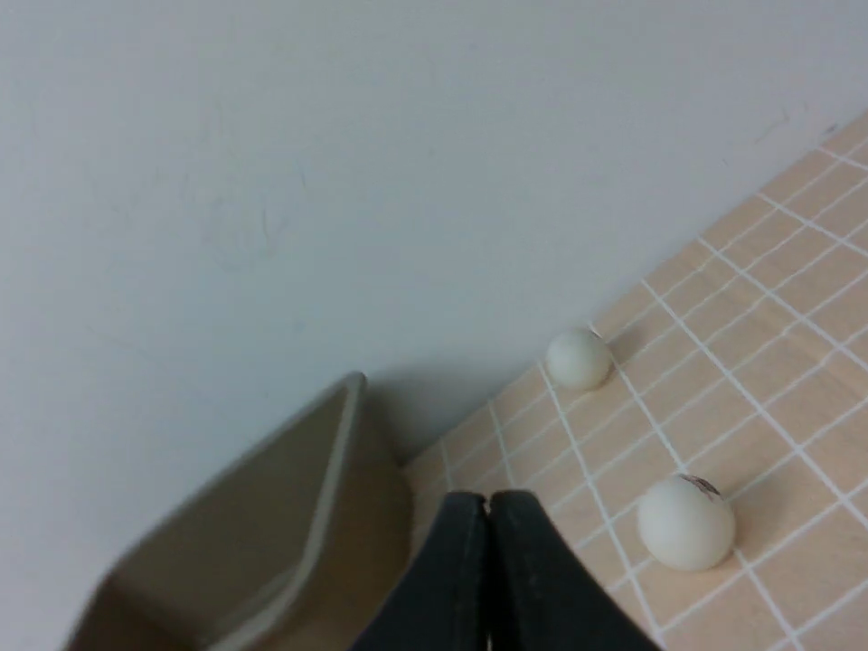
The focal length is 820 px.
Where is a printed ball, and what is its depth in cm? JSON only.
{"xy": [686, 527], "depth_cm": 33.5}
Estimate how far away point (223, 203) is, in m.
0.55
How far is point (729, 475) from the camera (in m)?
0.39
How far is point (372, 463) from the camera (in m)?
0.54
